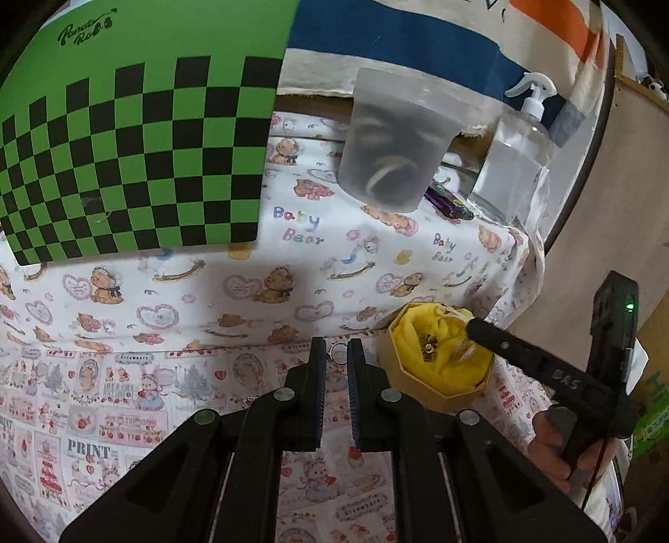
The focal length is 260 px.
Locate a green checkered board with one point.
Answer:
(126, 146)

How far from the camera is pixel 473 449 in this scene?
0.05m

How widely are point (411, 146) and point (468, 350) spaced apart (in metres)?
0.20

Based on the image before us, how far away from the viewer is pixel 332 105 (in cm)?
21.4

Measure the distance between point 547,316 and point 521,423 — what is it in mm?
173

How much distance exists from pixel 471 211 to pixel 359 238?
13.9 centimetres

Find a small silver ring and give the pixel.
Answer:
[337,353]

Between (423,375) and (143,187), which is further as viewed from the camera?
(423,375)

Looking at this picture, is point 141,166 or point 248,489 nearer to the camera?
point 248,489

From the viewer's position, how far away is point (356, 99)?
6.24 inches

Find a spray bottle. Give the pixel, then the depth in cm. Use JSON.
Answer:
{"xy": [514, 155], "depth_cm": 22.3}

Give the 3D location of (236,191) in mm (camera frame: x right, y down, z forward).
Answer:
(-44, -40, 106)

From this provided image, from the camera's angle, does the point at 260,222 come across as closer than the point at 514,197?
Yes

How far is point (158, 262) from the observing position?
0.14 metres

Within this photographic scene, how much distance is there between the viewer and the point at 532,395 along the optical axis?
26.4 cm

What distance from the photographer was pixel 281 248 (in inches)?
6.49

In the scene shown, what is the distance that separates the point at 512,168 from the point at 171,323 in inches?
15.33

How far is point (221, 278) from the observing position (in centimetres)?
16.3

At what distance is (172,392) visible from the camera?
0.18 metres

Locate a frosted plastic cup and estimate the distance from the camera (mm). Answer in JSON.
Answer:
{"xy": [393, 138], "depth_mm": 157}

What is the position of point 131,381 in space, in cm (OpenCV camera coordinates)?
(-18.3, 9.4, 16.6)
